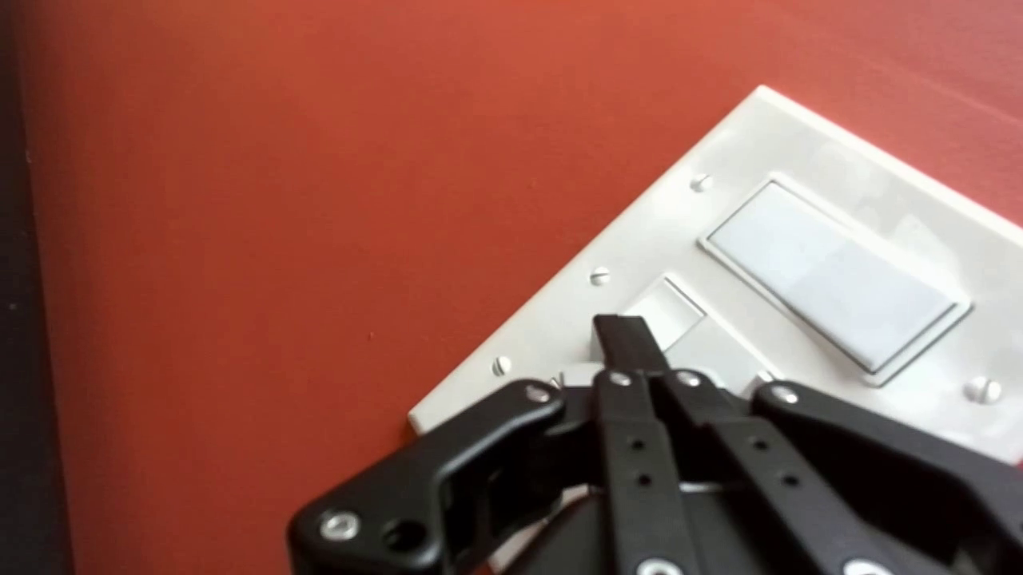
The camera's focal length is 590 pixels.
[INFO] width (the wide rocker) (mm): 32
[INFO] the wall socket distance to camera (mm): 175
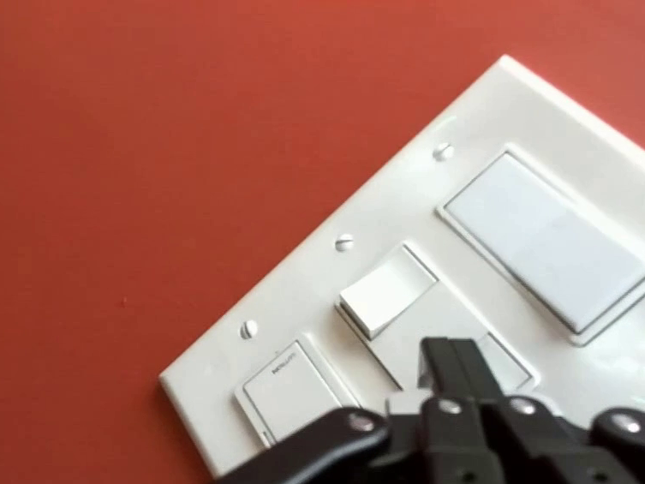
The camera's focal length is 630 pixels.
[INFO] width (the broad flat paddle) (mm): 31
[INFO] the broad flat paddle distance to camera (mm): 186
